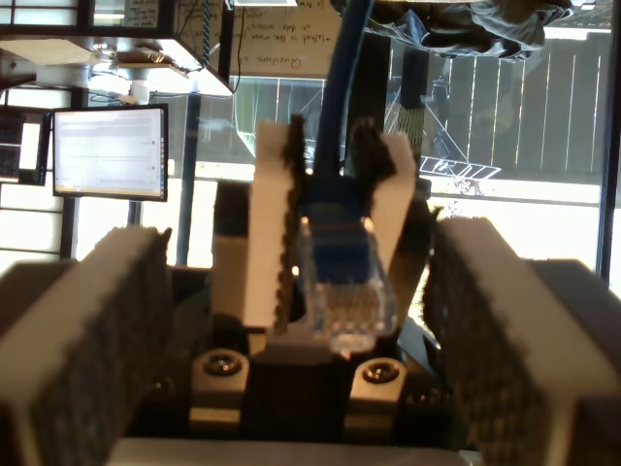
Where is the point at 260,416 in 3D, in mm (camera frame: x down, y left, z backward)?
(38, 10, -126)

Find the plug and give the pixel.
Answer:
(340, 290)

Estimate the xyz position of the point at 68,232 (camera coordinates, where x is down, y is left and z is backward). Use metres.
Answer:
(-0.018, 1.007, -2.498)

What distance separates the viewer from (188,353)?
0.394 feet

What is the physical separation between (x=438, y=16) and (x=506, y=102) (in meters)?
0.928

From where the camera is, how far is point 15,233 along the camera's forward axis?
2.527 metres

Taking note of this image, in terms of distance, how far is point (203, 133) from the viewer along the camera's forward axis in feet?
8.491

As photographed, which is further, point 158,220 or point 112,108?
point 158,220

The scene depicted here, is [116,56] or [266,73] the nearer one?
[116,56]

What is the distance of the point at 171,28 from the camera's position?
5.027ft

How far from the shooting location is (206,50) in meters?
2.055

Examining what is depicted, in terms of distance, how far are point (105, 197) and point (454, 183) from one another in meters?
1.505

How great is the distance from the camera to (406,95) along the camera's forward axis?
2614 mm

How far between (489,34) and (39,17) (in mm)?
1735

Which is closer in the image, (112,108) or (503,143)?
(112,108)

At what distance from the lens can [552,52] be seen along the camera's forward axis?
257.1 centimetres

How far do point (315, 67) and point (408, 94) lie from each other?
0.526m

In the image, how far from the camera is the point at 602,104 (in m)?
2.548
